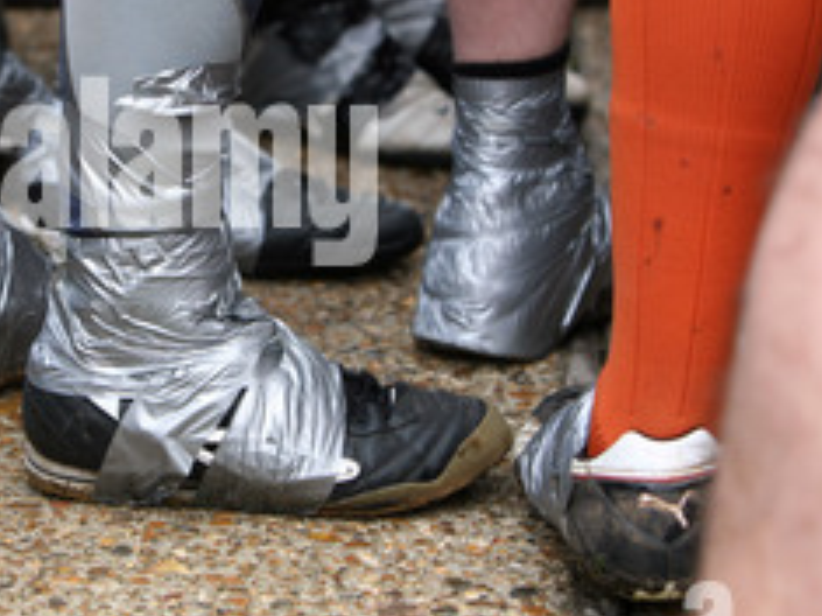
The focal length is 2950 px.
length of the shoe sole at (x=358, y=505) (meters): 0.28
the shoe sole at (x=358, y=505) / the duct tape wrapped shoe at (x=225, y=397) distance (meters): 0.10
physical length of the duct tape wrapped shoe at (x=225, y=397) (meters): 0.27
